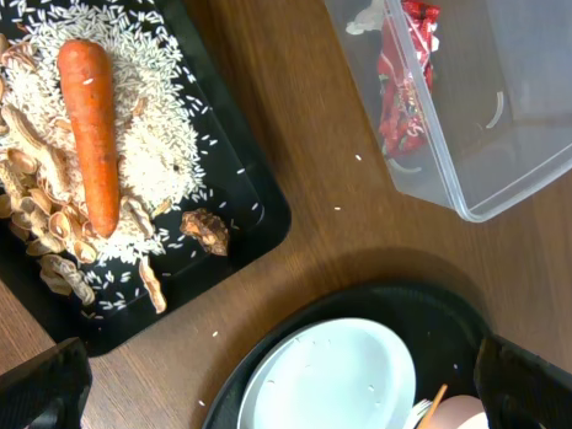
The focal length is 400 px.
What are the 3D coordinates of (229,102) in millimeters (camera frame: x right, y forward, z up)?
(-41, 292, 82)

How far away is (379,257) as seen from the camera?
390 millimetres

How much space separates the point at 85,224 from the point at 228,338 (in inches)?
6.00

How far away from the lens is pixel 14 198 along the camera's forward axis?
0.264 meters

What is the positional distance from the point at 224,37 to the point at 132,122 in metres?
0.096

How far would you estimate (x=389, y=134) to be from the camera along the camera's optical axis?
34.2 cm

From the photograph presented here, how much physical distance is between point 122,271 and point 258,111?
165 mm

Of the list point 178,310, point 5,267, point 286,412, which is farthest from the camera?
point 286,412

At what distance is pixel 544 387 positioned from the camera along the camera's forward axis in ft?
0.235

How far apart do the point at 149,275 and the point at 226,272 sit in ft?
0.191

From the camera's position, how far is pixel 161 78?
290mm

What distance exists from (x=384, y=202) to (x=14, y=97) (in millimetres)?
304

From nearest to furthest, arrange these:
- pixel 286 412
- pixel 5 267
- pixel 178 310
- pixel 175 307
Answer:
pixel 5 267, pixel 175 307, pixel 178 310, pixel 286 412

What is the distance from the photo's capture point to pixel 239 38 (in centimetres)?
31.0

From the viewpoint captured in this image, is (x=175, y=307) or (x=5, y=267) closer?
(x=5, y=267)

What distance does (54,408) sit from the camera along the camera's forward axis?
3.22 inches

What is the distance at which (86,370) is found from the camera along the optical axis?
9.5 cm

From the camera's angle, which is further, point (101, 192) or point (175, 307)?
point (175, 307)

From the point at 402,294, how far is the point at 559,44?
0.262 metres

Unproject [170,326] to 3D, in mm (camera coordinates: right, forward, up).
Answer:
(-96, 331, -93)

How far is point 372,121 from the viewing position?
35.5 cm

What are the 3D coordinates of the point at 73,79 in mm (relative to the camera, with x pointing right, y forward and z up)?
(-134, 250, 85)

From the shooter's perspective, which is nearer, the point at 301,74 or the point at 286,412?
the point at 301,74
